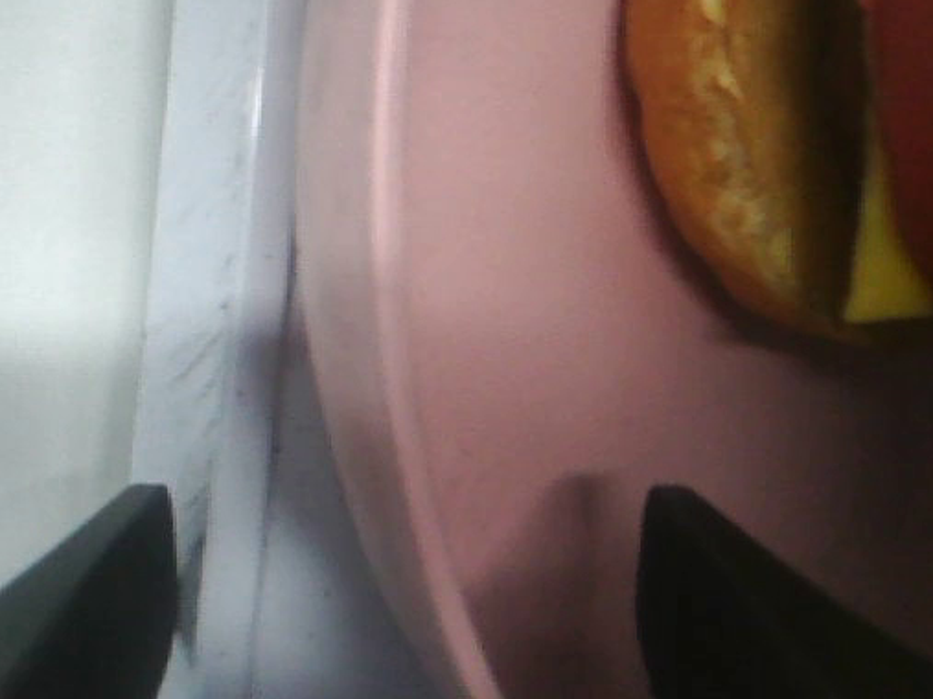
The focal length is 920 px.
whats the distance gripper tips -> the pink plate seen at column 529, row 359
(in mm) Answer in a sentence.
Measured at the fingertips, my distance to the pink plate is 37 millimetres.
